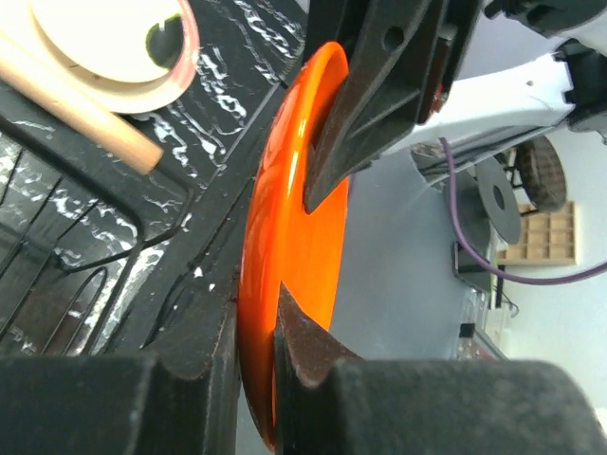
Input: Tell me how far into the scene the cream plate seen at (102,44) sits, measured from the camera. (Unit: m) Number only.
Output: 0.390
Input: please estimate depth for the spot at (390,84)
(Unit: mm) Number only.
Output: 200
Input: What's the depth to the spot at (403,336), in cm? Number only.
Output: 67.3
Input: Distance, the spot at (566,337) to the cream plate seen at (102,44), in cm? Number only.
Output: 263.4
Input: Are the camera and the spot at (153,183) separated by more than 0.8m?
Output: no
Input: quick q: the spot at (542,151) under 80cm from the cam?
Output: no
